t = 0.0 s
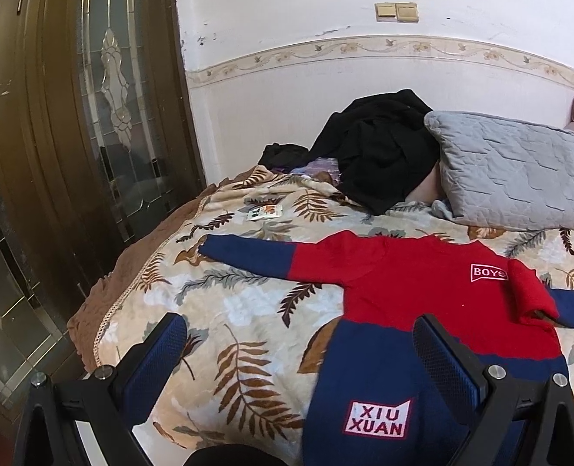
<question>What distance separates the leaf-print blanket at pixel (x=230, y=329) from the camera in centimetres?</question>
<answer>roughly 37.8 centimetres</answer>
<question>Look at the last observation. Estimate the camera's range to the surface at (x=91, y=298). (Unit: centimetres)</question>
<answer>roughly 46.0 centimetres</answer>
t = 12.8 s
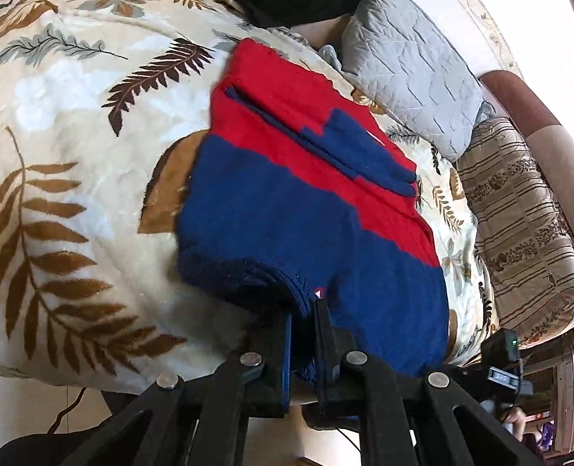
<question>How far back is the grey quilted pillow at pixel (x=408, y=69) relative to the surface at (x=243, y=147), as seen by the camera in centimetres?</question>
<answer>roughly 28.7 centimetres</answer>
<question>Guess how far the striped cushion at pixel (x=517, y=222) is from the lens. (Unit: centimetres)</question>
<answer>roughly 58.6 centimetres</answer>
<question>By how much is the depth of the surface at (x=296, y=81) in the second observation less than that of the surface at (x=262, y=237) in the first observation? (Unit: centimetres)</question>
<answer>29.6 centimetres</answer>
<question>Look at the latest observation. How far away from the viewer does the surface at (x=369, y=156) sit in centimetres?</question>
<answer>roughly 36.9 centimetres</answer>
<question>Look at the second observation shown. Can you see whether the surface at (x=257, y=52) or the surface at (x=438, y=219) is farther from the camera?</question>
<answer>the surface at (x=438, y=219)</answer>
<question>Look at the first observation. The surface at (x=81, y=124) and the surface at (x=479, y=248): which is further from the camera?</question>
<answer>the surface at (x=81, y=124)</answer>
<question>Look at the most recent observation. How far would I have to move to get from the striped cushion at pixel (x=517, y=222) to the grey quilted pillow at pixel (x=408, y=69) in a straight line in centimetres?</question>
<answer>roughly 54.8 centimetres</answer>
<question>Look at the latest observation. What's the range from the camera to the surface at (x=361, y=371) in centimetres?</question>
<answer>roughly 6.9 centimetres</answer>
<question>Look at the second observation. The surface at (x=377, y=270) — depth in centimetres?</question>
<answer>roughly 28.0 centimetres</answer>
